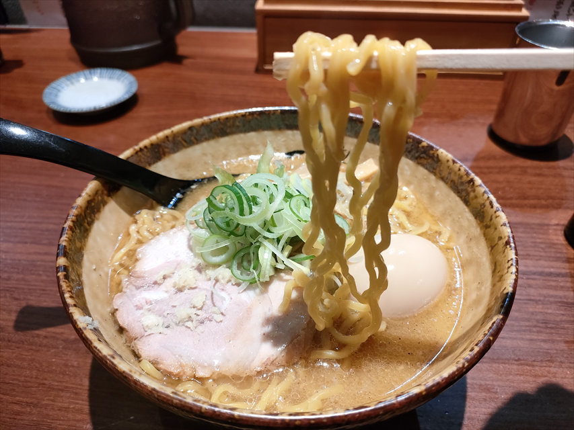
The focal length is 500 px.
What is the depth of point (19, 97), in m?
0.41
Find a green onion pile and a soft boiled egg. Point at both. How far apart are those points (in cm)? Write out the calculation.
Green onion pile: pixel (253, 222), depth ≈ 22.8 cm
Soft boiled egg: pixel (406, 275), depth ≈ 23.4 cm
Difference across the image ≈ 7.5 cm
Depth difference = 23.4 - 22.8 = 0.6 cm
Total distance = √(difference across the image² + depth difference²) = √(7.5² + 0.6²) = 7.5 cm
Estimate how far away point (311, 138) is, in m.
0.17
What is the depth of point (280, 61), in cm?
16.6
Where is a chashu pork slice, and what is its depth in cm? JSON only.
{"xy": [206, 314], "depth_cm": 22.5}
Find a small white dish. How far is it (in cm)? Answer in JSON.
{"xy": [90, 91], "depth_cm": 40.9}
